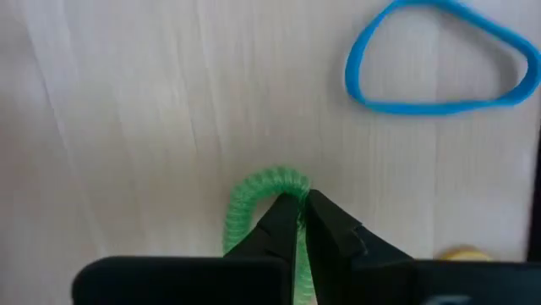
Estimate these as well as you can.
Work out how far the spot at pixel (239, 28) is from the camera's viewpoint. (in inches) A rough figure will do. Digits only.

4

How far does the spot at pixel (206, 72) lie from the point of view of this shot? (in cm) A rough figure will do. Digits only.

10

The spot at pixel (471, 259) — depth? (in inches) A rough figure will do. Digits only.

5

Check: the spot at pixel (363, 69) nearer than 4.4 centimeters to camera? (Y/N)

N

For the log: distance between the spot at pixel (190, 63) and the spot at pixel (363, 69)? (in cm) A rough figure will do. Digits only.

6

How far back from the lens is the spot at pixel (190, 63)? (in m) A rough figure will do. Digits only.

0.10

